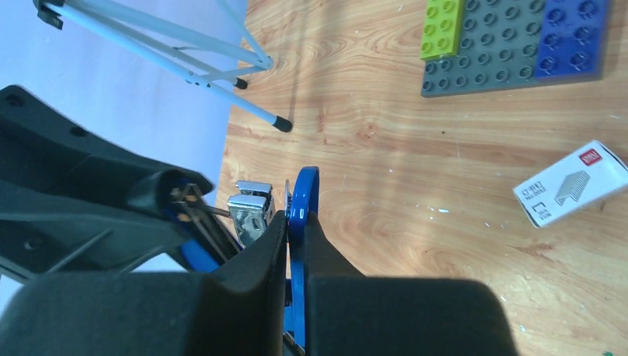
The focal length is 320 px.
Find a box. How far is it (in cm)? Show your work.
Pixel: (587, 176)
Edge pixels: (559, 161), (585, 206)
Size in the image = √((585 − 559)² + (206 − 161)²) = 52 px
Physical size ≈ 3.0 cm
Distance = focal length × physical size / size in the image = 320 × 3.0 / 52 = 18.5 cm
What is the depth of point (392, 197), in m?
0.323
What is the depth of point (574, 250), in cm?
20.4
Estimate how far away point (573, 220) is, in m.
0.206
